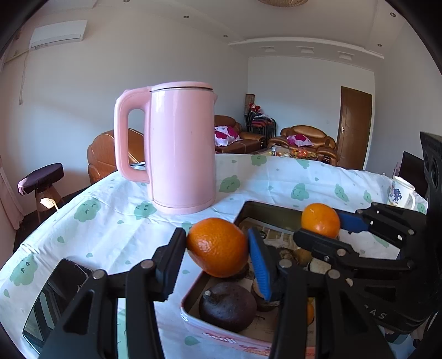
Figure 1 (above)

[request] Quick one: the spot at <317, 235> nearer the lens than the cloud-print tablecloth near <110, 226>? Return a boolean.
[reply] true
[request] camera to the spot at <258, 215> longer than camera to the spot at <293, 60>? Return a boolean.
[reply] false
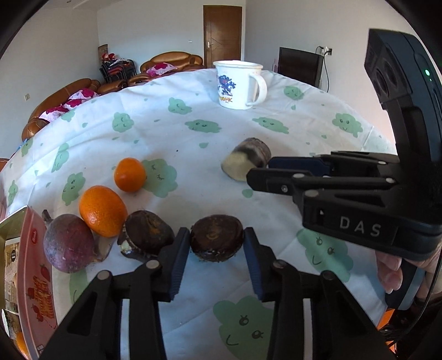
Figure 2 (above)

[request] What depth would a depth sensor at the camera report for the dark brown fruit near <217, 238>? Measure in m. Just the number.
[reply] 0.106
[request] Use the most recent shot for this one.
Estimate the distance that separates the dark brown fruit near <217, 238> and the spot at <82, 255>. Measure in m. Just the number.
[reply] 0.105
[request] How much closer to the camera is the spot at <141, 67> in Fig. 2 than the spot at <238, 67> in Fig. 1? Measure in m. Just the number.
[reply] 0.820
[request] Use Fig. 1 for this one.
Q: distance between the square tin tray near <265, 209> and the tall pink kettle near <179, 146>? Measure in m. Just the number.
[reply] 0.167
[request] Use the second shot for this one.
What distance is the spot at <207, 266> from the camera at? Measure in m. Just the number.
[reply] 0.117
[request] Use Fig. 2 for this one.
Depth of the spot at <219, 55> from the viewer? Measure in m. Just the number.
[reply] 3.084
